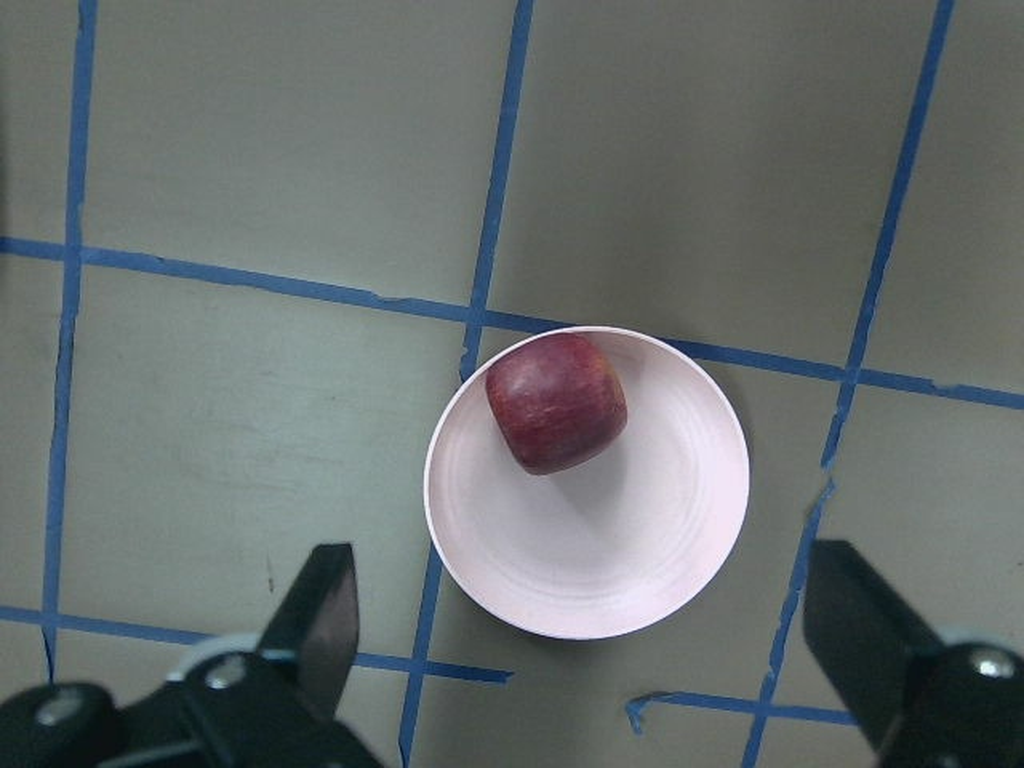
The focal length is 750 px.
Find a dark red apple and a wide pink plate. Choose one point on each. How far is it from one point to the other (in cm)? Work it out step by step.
Dark red apple: pixel (556, 399), depth ~ 38.8 cm
Wide pink plate: pixel (588, 551), depth ~ 48.3 cm
Difference in the image plane ~ 10.3 cm
Depth difference = 48.3 - 38.8 = 9.5 cm
Distance = sqrt(difference in the image plane**2 + depth difference**2) = sqrt(10.3**2 + 9.5**2) = 14.0 cm
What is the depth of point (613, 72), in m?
0.434
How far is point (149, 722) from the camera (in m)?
0.098
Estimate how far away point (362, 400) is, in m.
0.464
